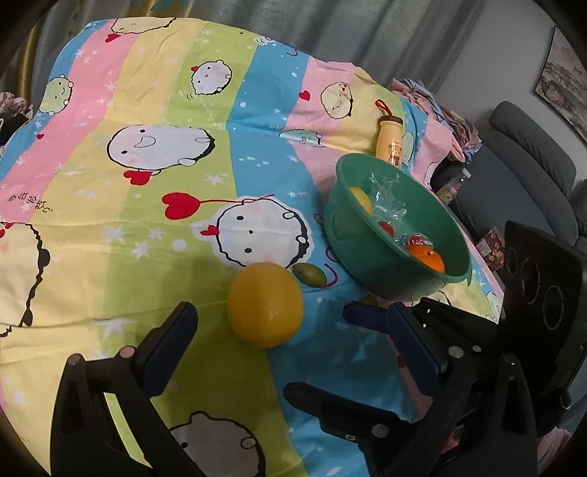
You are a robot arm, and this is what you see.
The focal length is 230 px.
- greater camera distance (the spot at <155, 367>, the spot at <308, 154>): spot at <308, 154>
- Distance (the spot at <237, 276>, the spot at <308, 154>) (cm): 31.7
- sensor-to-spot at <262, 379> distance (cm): 13.2
